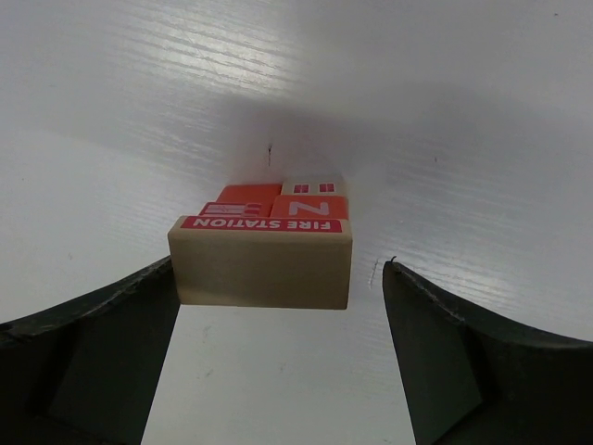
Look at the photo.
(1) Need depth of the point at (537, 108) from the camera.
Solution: 16.4 centimeters
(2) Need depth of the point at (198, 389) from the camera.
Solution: 25.4 centimeters
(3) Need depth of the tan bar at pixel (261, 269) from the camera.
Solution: 11.9 centimeters
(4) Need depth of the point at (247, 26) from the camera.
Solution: 15.4 centimeters
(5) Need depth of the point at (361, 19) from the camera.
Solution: 15.1 centimeters
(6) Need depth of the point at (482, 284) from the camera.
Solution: 20.6 centimeters
